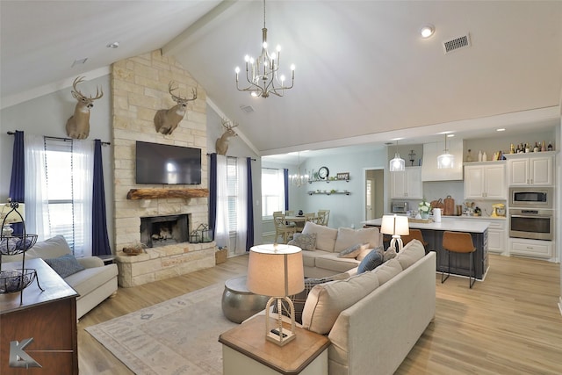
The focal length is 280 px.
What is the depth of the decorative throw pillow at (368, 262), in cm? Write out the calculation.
Edge pixels: (357, 269), (383, 252)
Physical size ≈ 32.8 cm
Size in pixels = √((383 - 357)² + (269 - 252)²) = 31 px
Depth = focal length · physical size / size in pixels = 280 · 32.8 / 31 = 296.3 cm
